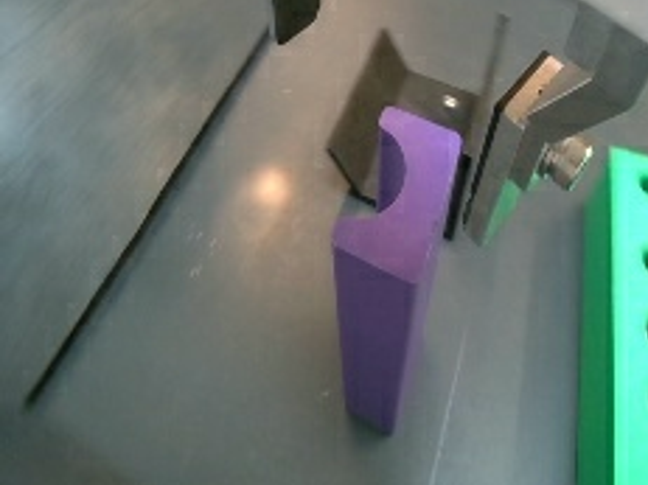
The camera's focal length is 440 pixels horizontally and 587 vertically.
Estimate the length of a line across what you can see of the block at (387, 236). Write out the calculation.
Actual size ≈ 15.3 cm
Edges: (353, 412), (412, 115)
Size in the image = √((412 - 353)² + (412 - 115)²) = 303 px
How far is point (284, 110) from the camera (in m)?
0.41
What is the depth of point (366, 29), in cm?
45.6
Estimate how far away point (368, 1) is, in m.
0.48
